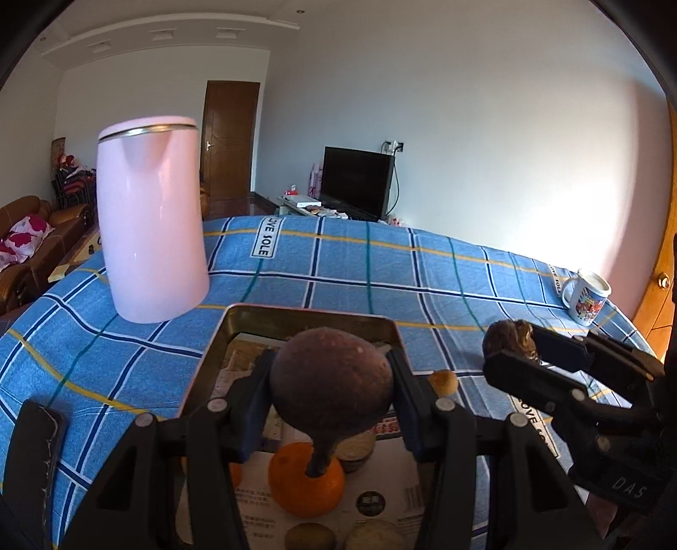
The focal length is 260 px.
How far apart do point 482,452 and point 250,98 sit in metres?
4.676

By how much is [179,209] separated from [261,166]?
406.6cm

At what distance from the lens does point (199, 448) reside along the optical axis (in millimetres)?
56

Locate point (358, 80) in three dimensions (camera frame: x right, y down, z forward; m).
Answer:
(0.233, -1.768, 1.648)

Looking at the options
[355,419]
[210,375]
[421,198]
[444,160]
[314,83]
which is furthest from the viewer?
[314,83]

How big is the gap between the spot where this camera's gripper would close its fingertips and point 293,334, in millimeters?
112

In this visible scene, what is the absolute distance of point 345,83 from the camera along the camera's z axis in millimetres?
1782

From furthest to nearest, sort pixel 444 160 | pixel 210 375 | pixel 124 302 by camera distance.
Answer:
pixel 444 160
pixel 124 302
pixel 210 375

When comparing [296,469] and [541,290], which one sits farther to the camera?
[541,290]

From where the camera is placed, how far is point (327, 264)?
0.372 m

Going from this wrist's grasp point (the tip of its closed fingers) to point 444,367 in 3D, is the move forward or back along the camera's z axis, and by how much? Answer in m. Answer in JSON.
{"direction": "forward", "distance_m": 0.109}

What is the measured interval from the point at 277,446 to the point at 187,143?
0.918 feet

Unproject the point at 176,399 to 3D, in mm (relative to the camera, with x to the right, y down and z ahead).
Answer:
(-123, 87, 166)

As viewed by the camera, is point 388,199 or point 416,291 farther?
point 388,199

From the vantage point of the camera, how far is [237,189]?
396.3cm

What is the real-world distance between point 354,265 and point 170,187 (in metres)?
0.266

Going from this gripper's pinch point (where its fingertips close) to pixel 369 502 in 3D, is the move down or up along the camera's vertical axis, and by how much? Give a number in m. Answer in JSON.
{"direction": "down", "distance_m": 0.101}

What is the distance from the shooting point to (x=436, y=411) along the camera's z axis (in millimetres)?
74

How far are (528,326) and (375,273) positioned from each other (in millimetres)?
277

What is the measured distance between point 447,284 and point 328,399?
1.158ft

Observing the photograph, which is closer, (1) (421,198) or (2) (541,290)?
(2) (541,290)

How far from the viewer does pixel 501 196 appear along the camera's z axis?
1077 millimetres

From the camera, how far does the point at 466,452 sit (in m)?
0.054

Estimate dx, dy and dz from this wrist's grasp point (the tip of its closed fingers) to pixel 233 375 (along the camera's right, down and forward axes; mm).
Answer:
(-83, 39, 71)

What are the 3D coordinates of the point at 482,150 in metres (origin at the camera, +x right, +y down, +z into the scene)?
(0.823, -0.753, 1.079)

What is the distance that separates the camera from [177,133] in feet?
0.590

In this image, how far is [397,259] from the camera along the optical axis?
0.391 m
